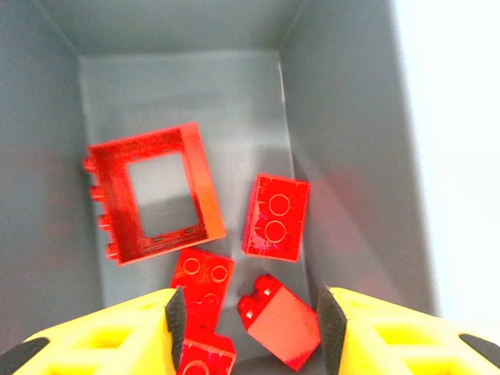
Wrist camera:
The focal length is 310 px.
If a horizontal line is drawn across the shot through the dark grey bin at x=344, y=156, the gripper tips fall below it.
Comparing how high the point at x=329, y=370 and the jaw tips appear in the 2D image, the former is lower.
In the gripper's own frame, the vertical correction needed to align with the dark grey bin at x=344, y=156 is 2cm up.
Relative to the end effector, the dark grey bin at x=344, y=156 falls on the right.
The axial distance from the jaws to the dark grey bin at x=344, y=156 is 7cm.
